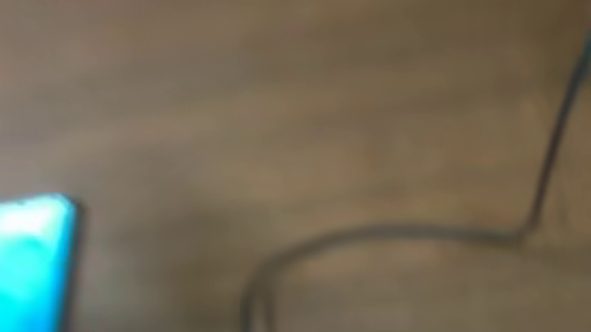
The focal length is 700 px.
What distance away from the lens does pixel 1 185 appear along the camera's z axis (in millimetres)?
521

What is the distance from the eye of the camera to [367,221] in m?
0.415

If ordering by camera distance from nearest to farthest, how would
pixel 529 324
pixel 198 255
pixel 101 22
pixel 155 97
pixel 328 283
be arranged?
pixel 529 324
pixel 328 283
pixel 198 255
pixel 155 97
pixel 101 22

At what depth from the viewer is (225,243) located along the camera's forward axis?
438 millimetres

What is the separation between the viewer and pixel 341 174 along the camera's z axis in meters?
0.438

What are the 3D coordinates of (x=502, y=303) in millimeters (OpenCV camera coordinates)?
(113, 75, 365)

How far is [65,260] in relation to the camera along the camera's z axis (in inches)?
18.31

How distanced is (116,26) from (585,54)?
35.2 cm

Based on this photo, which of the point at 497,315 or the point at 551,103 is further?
the point at 551,103

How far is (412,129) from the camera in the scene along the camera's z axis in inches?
17.29

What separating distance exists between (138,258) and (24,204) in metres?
0.097

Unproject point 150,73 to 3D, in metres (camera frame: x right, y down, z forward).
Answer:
(-0.104, -0.066, 0.533)

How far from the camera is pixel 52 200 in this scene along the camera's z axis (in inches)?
19.14

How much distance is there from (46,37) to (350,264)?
1.095 ft

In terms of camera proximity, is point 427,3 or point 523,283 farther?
point 427,3

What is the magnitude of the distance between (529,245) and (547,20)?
162 mm

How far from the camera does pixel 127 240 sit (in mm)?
462

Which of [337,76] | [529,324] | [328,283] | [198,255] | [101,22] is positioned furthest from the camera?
[101,22]

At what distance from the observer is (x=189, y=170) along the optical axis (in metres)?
0.476

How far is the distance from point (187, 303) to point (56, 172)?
15.4 centimetres

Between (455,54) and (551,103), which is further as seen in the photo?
(455,54)

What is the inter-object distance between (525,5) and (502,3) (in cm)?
1.6

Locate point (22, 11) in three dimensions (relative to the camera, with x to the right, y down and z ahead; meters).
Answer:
(-0.222, -0.125, 0.613)
